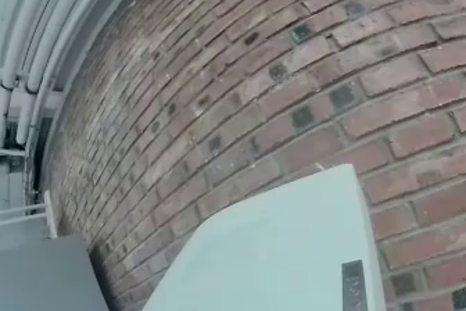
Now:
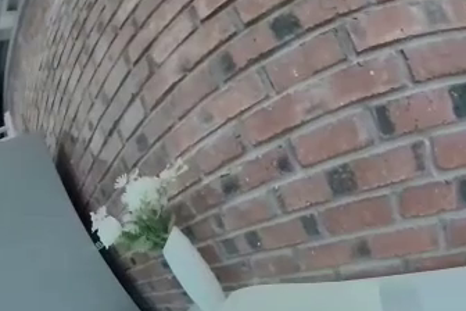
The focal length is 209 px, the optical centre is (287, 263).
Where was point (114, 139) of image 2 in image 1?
[143, 268]
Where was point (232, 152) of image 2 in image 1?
hidden
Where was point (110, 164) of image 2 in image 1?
[139, 282]
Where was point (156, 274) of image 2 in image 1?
out of view
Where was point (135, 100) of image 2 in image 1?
[160, 252]
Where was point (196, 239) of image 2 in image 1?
out of view
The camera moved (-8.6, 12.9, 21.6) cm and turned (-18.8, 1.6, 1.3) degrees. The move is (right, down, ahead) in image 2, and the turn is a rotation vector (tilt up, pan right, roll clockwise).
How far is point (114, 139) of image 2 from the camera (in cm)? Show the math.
In image 1: (143, 268)
Lens distortion: too large to triangulate
Depth ≈ 38.5 cm
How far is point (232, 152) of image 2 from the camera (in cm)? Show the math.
In image 1: hidden, so can't triangulate
Depth ≈ 31.8 cm
